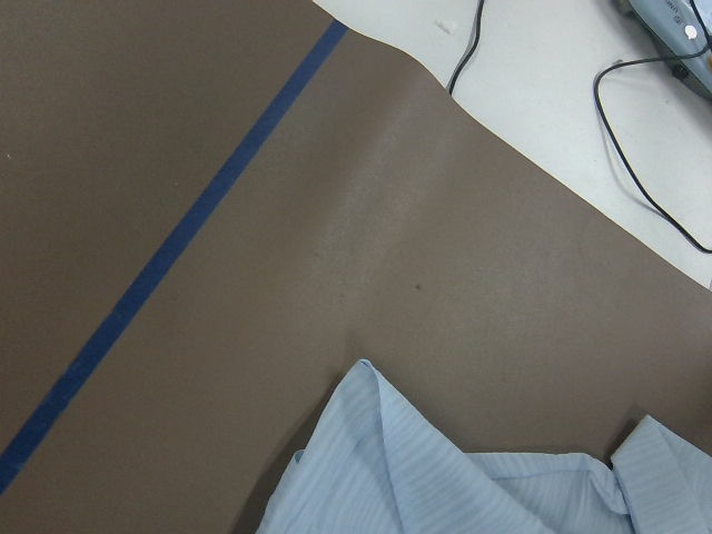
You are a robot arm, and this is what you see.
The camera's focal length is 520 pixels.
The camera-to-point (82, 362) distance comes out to 9.1 inches.
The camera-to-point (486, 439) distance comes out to 11.1 inches.
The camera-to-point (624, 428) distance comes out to 12.2 inches.
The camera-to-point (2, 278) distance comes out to 9.0 inches.
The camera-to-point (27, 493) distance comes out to 8.4 inches.
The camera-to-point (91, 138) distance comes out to 10.0 inches.
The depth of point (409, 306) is 11.2 inches.
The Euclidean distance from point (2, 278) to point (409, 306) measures 7.7 inches.
